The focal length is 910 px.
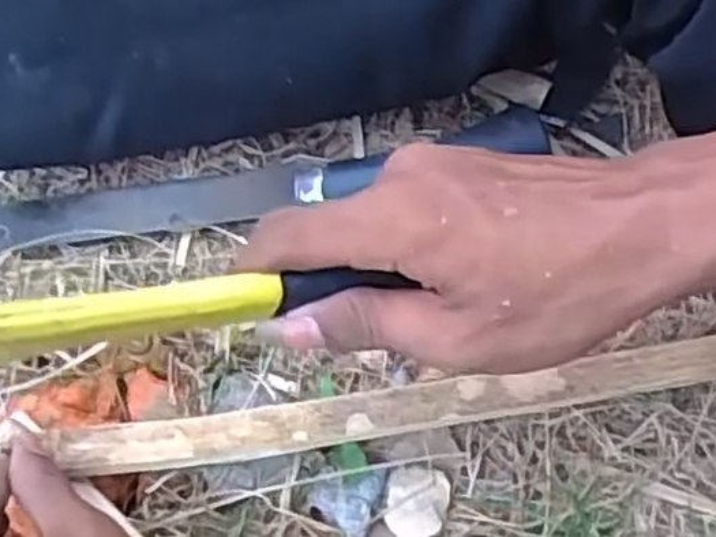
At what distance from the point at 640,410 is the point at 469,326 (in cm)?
15.9

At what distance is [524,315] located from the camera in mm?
266

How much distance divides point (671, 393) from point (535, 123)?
0.135m

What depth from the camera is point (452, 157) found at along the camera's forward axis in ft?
0.925

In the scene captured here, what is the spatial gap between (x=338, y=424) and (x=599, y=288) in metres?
0.147

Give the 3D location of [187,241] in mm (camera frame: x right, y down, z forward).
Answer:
(-80, -13, 431)

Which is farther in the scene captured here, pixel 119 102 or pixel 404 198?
pixel 119 102

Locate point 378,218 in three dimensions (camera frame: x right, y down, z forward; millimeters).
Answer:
(6, -15, 269)

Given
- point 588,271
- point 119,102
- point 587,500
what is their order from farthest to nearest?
point 119,102, point 587,500, point 588,271

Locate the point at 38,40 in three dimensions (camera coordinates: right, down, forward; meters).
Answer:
(-0.144, -0.103, 0.414)

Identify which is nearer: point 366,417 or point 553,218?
point 553,218

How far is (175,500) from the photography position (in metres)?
0.380

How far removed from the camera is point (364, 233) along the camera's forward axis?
0.890 feet

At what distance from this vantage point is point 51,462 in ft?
1.163

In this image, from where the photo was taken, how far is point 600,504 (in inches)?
14.70

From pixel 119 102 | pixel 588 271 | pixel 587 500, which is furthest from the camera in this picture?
pixel 119 102

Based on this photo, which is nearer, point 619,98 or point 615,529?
point 615,529

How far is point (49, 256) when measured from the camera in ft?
1.412

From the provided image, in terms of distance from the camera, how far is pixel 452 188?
0.886 feet

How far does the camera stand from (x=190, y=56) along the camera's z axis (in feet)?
1.308

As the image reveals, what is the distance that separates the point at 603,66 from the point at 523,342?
244 millimetres

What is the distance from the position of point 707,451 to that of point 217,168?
259mm

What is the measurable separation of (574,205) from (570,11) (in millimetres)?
132
